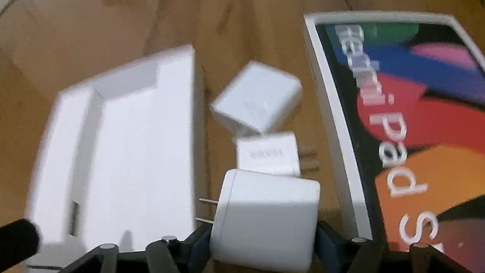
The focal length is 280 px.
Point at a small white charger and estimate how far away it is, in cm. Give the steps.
Pixel: (267, 153)
Opposite edges: (236, 155), (297, 154)
Apparent size = √((297 − 236)² + (155 − 154)²) = 61 px
Actual size ≈ 4.3 cm
Distance = focal length × actual size ÷ apparent size = 280 × 4.3 ÷ 61 = 19.7 cm
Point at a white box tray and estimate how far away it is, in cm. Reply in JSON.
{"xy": [116, 148], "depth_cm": 25.5}
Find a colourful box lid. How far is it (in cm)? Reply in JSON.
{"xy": [437, 137], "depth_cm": 17.2}
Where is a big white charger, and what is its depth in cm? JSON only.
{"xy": [267, 219], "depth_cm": 13.1}
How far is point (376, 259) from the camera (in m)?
0.082
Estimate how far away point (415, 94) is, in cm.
19.1
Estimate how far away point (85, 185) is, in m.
0.233
